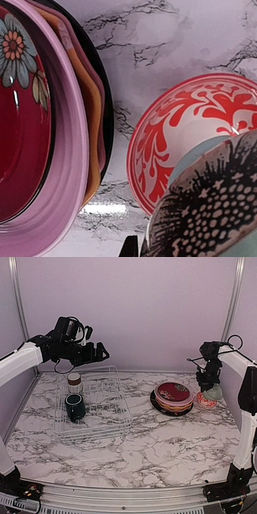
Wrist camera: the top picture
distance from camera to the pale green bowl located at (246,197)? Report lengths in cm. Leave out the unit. 4.8
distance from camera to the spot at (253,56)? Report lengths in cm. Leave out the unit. 17.5
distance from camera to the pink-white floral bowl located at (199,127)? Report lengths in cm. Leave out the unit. 17.9
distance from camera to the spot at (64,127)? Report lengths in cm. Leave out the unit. 12.0
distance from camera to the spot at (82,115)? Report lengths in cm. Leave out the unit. 11.4
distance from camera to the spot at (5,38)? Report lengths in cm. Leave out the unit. 11.9
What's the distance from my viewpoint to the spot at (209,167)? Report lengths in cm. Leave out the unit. 6.6
